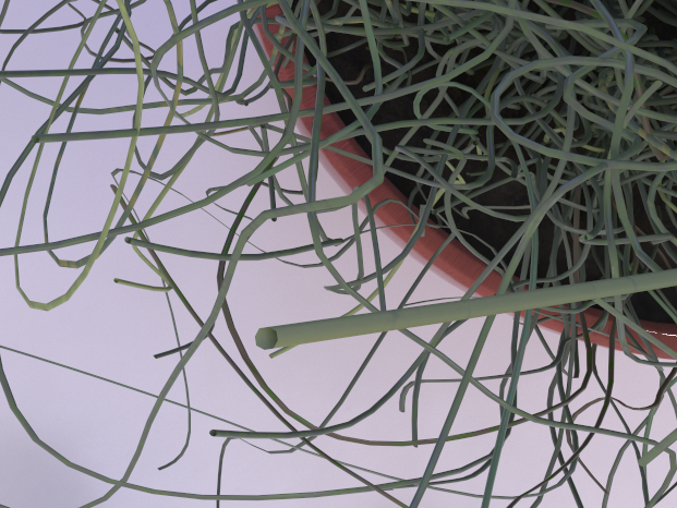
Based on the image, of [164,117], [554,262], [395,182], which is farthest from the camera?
[164,117]

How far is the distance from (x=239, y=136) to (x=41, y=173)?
7 cm

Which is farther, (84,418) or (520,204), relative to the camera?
(84,418)

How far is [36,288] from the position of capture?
0.33 m

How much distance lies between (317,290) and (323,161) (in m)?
0.10

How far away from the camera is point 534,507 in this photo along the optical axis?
19 cm

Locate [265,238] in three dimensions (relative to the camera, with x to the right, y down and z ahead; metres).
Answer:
(-0.03, -0.01, 0.33)

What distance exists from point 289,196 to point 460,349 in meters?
0.08

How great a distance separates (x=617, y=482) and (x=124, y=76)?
22cm

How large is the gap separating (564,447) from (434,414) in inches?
1.8

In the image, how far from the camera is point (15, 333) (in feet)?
1.08

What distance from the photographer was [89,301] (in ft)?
1.08

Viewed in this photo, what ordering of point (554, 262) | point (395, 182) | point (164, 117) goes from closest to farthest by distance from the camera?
point (554, 262) → point (395, 182) → point (164, 117)

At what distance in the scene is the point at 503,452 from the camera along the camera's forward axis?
0.34 metres

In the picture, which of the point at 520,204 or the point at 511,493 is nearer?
the point at 520,204

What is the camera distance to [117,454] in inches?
13.0

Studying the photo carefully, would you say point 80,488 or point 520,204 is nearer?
point 520,204

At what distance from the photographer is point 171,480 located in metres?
0.33

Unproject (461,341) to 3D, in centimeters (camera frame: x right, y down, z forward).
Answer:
(4, 3, 34)

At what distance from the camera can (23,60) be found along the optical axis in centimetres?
32

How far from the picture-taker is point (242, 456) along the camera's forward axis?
333mm

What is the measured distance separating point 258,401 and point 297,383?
1 cm

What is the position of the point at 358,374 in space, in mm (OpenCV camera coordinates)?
(4, 26, 212)
